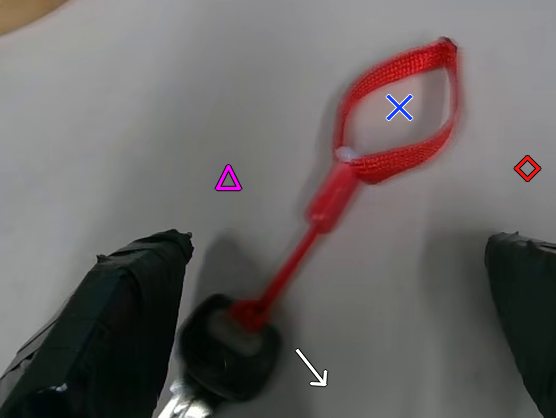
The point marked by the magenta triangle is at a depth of 12.4cm.
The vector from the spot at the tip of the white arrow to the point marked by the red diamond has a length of 7.3cm.
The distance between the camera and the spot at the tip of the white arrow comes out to 9.7cm.
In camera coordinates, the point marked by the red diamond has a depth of 11.0cm.
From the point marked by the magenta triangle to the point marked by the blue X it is 5.1cm.
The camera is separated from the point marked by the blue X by 12.2cm.
